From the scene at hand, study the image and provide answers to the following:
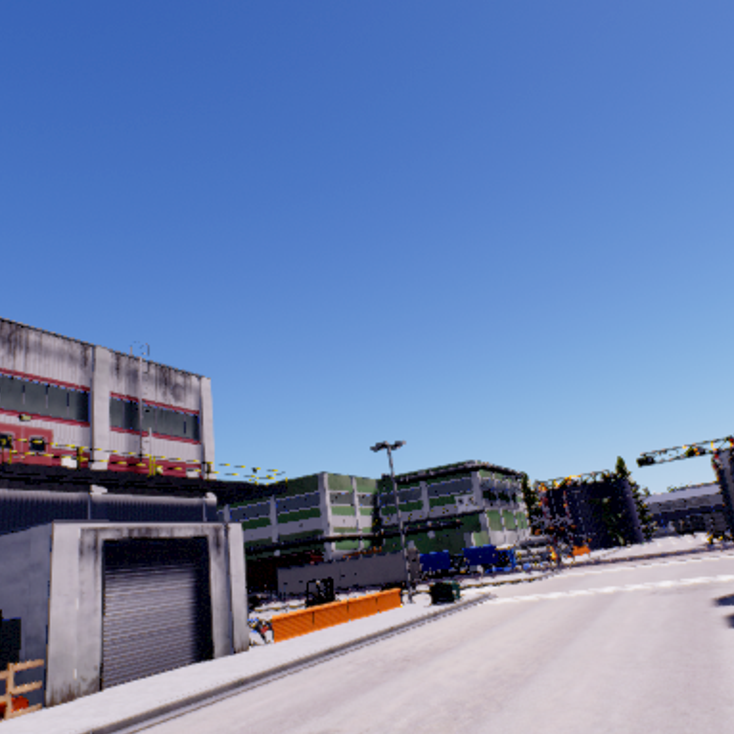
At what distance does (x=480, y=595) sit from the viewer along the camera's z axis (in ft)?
124

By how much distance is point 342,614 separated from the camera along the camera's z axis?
3133 cm

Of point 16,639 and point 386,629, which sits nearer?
point 16,639

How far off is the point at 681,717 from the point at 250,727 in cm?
806

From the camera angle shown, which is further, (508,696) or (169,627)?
(169,627)

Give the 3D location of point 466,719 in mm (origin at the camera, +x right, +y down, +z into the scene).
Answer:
(1729, 6193, 11129)

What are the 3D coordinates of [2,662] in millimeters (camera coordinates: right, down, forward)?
(-10858, 8751, 18435)

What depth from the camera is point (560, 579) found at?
46747mm

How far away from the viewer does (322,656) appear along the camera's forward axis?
21.3 m

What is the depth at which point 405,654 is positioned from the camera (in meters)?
19.8

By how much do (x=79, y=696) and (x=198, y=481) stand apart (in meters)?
14.0

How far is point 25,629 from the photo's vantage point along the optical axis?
18.1m

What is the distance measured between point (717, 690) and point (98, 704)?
14.6 metres

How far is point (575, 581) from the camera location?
42425 mm

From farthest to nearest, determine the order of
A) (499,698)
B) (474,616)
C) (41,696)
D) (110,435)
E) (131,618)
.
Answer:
(110,435)
(474,616)
(131,618)
(41,696)
(499,698)

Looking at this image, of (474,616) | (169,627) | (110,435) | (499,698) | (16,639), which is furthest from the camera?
(110,435)

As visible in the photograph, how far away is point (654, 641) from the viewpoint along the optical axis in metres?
16.3

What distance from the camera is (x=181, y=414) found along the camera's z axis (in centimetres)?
3643

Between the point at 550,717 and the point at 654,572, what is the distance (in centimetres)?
3539

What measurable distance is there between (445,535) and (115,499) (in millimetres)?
57405

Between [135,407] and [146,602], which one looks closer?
[146,602]

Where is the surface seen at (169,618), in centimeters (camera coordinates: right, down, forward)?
(-704, 888, 2203)

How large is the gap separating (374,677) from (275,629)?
11.0 meters
